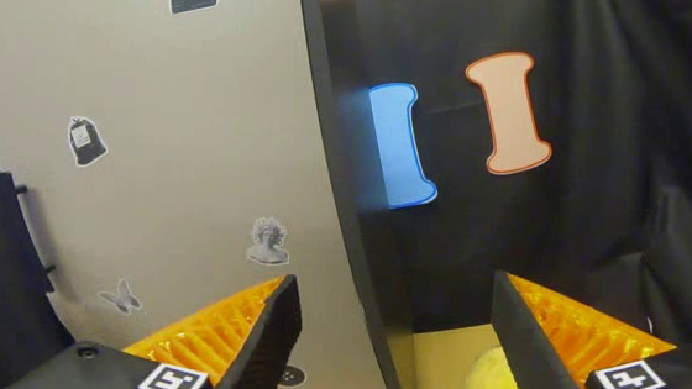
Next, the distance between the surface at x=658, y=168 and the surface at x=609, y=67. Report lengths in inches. ~9.8 in.
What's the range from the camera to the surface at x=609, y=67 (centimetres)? ~60.2 cm.
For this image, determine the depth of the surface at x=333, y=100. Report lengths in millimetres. ~261 mm.
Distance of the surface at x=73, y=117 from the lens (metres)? ~0.307 m.
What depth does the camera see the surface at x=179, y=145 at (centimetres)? ~29.6 cm.
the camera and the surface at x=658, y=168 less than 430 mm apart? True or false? False.
